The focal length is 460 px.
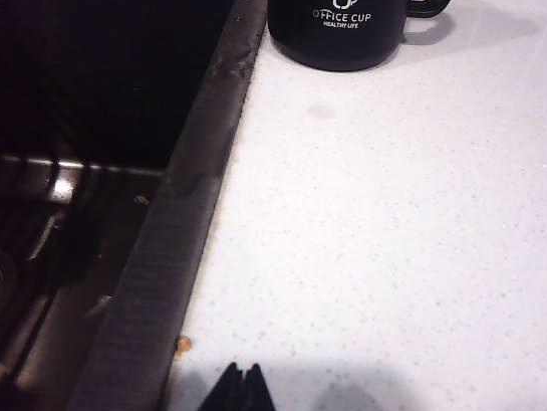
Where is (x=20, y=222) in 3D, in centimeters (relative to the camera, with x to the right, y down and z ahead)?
(-23.7, 1.6, 44.0)

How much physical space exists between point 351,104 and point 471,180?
0.076m

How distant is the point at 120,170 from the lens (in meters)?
0.487

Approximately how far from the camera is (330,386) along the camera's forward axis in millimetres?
137

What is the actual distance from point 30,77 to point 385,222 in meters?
0.385

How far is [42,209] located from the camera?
1.482ft

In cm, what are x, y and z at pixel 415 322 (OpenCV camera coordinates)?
(4.8, 3.9, 15.3)

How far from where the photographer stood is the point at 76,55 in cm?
41.0

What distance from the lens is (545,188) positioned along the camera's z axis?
202mm

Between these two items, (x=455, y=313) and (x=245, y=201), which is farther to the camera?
(x=245, y=201)

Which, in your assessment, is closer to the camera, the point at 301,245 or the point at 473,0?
the point at 301,245

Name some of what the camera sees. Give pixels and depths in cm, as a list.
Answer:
- mug (344, 10): 24.0 cm

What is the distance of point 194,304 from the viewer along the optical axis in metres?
0.154

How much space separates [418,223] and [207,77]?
136 mm

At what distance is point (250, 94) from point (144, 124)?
234 millimetres

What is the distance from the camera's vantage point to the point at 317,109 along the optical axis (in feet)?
0.788

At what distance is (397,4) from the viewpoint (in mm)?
248

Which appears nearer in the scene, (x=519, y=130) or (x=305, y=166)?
(x=305, y=166)
